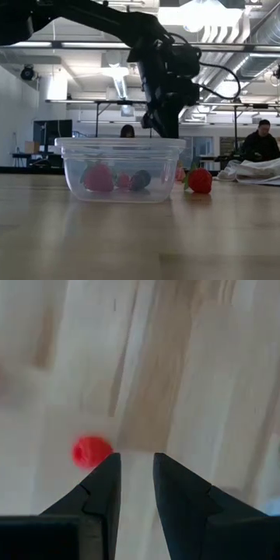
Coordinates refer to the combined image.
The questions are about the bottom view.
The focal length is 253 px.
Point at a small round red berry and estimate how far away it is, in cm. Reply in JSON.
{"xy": [91, 451], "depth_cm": 16.7}
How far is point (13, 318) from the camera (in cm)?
15.5
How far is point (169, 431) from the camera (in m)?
0.18
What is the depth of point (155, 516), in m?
0.19
